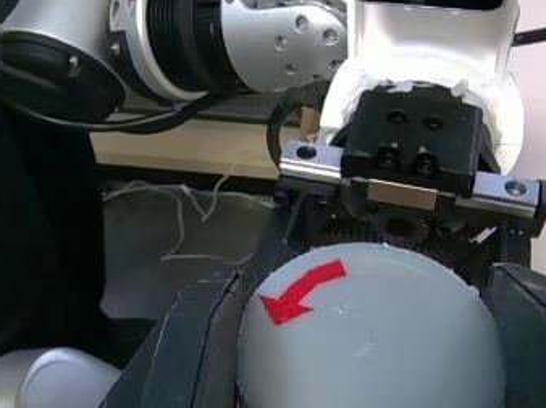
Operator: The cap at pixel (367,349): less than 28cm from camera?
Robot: yes
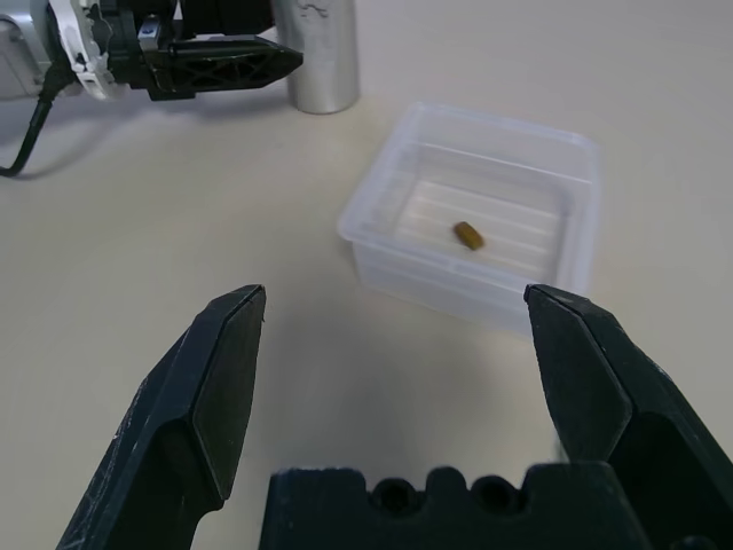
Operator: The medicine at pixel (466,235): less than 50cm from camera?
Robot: yes
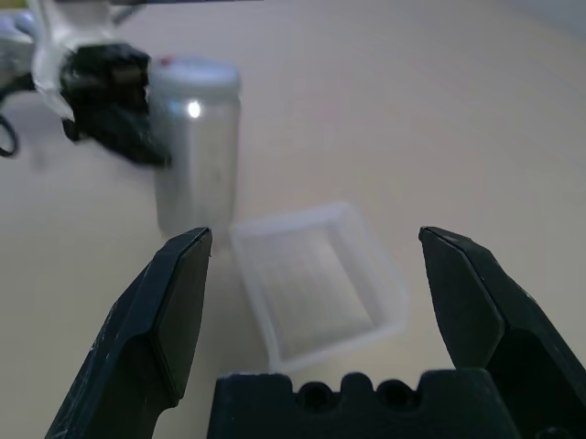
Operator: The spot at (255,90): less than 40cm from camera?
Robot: no
